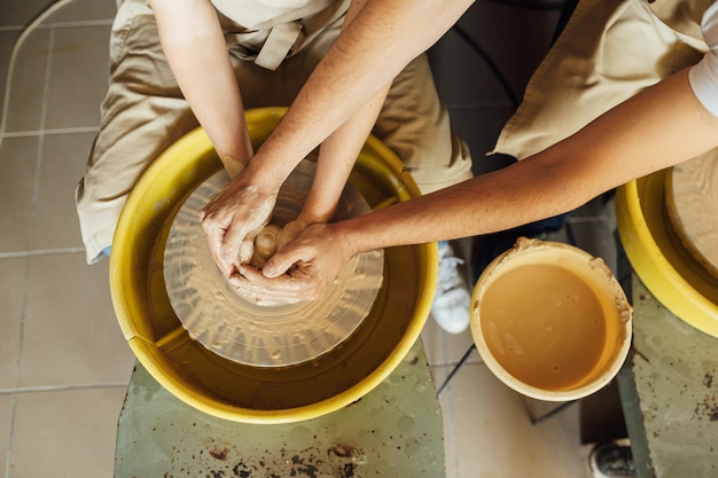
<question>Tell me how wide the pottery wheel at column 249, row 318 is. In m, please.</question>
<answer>0.29 meters</answer>
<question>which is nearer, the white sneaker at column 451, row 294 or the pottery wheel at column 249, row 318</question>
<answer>the pottery wheel</answer>
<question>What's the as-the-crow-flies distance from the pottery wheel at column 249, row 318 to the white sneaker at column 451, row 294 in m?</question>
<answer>0.51 meters</answer>
